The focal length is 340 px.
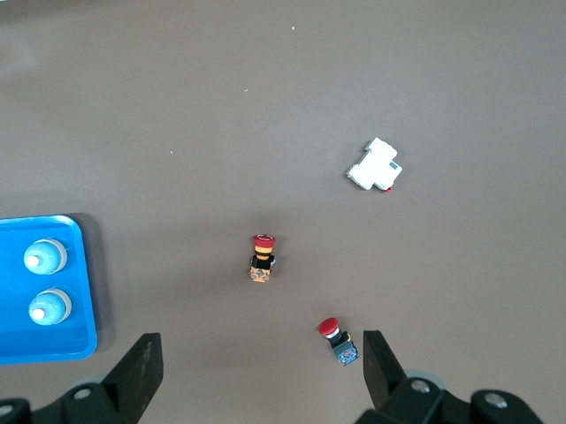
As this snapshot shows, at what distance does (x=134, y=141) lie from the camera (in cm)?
59.2

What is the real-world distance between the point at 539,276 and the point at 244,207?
0.531 meters

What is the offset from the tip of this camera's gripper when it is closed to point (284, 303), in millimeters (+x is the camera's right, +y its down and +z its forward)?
(9, 103, 454)

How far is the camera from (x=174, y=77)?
577 millimetres

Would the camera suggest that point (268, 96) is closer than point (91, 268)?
Yes

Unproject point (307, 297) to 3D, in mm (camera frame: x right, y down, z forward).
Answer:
(40, 151, 615)

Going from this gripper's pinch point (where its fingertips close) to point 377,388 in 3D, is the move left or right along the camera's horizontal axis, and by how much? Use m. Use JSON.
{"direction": "right", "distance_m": 0.045}

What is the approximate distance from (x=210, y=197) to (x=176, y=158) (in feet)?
0.291

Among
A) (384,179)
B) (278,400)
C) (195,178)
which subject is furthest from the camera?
(278,400)

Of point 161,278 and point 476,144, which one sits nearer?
point 476,144

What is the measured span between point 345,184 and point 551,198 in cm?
35.2

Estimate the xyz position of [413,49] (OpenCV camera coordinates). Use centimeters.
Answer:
(21.1, -26.9, 55.9)

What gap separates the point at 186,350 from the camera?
634 mm

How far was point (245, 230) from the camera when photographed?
0.605 meters

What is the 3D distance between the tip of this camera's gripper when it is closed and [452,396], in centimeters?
8.6

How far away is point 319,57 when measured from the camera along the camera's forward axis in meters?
0.566

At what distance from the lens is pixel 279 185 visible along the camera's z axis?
593mm

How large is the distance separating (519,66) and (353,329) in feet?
1.725

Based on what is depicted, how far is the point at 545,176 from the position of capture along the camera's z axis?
57.5 centimetres

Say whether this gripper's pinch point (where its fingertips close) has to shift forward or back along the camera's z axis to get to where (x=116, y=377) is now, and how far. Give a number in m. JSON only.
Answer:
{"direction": "back", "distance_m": 0.050}

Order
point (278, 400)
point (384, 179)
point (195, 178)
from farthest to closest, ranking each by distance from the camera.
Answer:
point (278, 400), point (195, 178), point (384, 179)

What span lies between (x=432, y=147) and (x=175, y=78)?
0.450 m

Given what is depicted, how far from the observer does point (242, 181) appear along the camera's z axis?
59.5cm

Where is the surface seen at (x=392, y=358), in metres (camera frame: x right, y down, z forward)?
(0.039, 0.052, 0.123)

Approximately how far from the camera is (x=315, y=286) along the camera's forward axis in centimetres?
61.2

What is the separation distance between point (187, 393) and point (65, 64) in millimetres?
630
